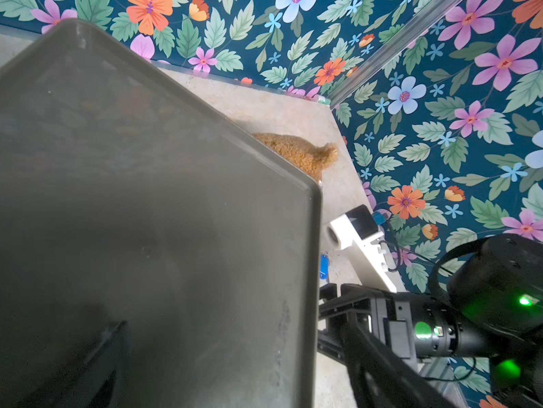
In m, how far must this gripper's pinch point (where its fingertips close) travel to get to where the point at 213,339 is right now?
0.028

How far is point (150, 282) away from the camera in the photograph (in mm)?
101

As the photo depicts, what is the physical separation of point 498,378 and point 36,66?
0.382m

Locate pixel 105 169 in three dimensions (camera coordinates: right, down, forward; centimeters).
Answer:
(-8.3, -1.6, 10.3)

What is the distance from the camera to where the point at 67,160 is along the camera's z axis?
9.4 cm

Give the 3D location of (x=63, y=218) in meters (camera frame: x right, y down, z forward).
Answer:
(-0.089, 0.006, 0.086)

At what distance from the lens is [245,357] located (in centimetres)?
12.0

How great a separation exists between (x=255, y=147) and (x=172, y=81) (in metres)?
0.069

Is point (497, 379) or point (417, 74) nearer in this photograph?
point (497, 379)

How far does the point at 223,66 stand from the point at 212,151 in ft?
1.486

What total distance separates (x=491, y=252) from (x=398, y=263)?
56.2cm

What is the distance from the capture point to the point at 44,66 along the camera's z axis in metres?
0.098

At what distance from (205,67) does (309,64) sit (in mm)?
282

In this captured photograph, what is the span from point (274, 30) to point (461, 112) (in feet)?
1.550

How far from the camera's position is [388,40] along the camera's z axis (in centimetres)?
65.7

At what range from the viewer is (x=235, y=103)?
19.92 inches

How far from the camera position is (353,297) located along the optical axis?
0.213 meters

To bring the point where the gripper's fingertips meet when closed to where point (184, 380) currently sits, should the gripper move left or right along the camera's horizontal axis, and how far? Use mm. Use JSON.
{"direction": "left", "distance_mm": 26}

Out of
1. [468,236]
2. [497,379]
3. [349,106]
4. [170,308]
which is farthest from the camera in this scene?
[349,106]

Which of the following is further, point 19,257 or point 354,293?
point 354,293

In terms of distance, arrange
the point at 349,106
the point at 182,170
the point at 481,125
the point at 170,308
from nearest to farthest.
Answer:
the point at 170,308 < the point at 182,170 < the point at 481,125 < the point at 349,106

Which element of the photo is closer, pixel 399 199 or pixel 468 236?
pixel 468 236

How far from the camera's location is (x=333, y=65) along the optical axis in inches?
25.98

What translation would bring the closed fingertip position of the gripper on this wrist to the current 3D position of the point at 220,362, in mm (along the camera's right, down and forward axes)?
(-13, 23, 17)

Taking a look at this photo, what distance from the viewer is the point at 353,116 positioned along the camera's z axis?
30.24 inches

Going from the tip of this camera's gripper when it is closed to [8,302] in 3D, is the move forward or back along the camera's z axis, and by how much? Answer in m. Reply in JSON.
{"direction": "back", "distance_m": 0.026}

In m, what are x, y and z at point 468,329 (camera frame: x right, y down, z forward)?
(0.170, 0.104, 0.225)
